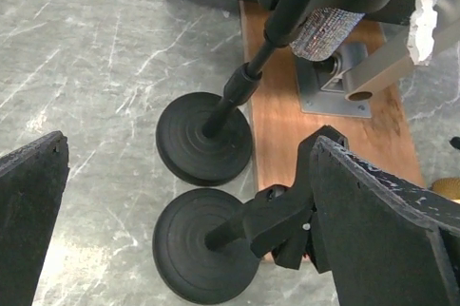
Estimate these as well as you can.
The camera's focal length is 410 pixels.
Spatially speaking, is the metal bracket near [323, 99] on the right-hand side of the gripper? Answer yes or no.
Yes
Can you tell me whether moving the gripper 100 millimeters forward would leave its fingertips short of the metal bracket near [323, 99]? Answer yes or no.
Yes
